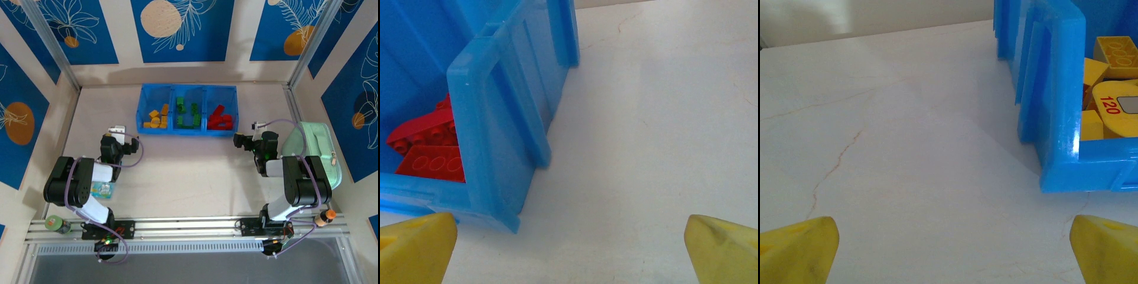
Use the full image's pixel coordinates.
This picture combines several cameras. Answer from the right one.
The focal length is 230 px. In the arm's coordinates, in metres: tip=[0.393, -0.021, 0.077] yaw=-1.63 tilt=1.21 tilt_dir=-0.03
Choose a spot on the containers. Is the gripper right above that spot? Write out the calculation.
Containers: pixel (1058, 118)
Going straight down, the gripper lands at: (960, 271)
Error right in the picture ≈ 0.053 m
Error up in the picture ≈ 0.047 m
Picture right, in the arm's axes = (cos(yaw), sin(yaw)) = (cos(-1.63), sin(-1.63)) = (-0.059, -0.998)
Picture up, in the arm's axes = (-sin(yaw), cos(yaw)) = (0.998, -0.059)
Move = error right × picture right + error up × picture up = 0.053 × (-0.059, -0.998) + 0.047 × (0.998, -0.059) = (0.044, -0.056) m
New position = tip + move = (0.393, -0.021) + (0.044, -0.056) = (0.437, -0.077) m
Length of the move = √(0.044² + (-0.056)²) = 0.071 m
Lined up (within 0.02 m)? 0.071 ≥ 0.02, so no
